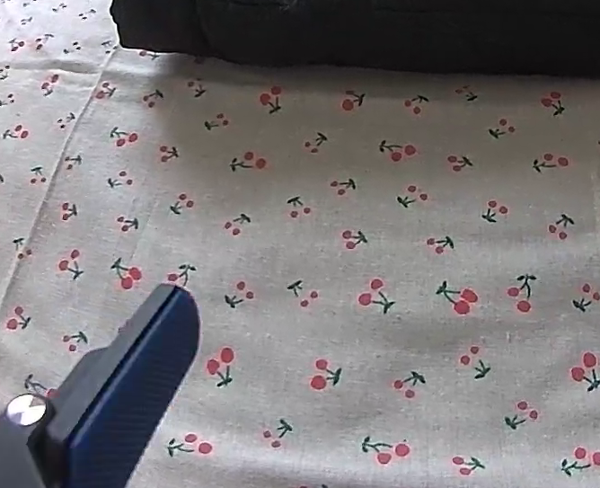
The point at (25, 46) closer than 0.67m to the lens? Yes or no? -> yes
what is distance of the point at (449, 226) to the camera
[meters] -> Measured from the camera, the point at (449, 226) is 0.260m away.
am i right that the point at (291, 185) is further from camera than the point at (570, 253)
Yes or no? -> yes
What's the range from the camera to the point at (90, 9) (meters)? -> The depth of the point at (90, 9) is 0.388m.
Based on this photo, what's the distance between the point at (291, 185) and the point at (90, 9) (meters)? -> The real-world distance between the point at (291, 185) and the point at (90, 9) is approximately 0.243m.
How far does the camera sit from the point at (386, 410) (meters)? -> Measured from the camera, the point at (386, 410) is 0.232m away.
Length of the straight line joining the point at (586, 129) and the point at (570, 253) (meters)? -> The Euclidean distance from the point at (586, 129) to the point at (570, 253) measures 0.078m.
